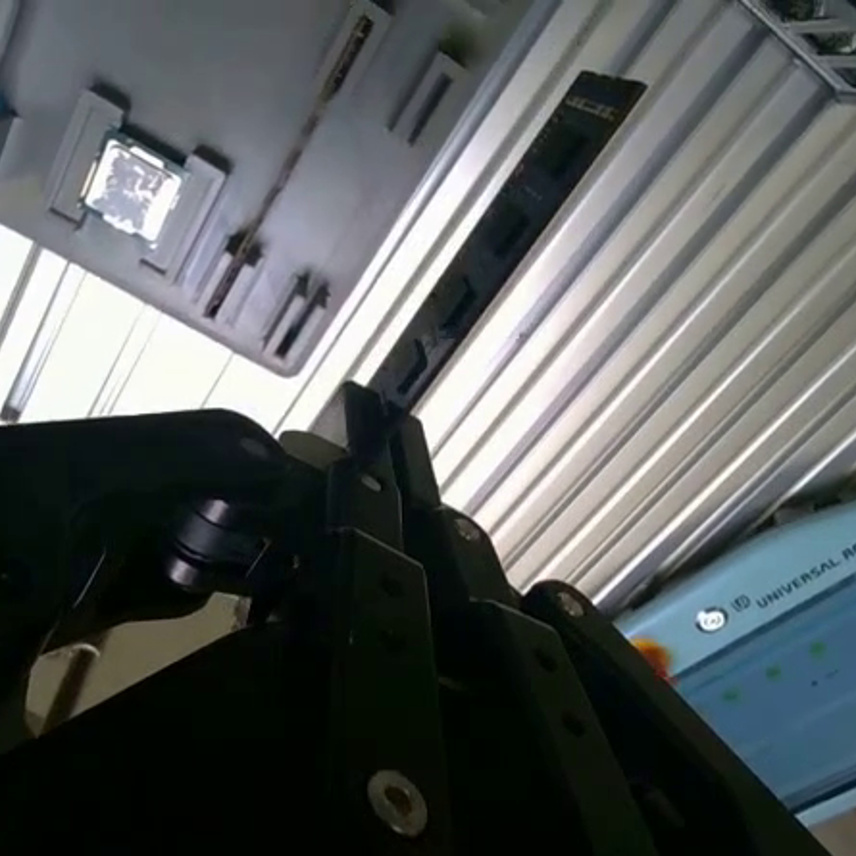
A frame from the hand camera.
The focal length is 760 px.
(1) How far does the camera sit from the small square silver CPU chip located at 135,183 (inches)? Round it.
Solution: Looks like 12 in.
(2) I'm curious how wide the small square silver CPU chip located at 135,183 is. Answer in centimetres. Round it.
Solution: I'd estimate 4 cm.
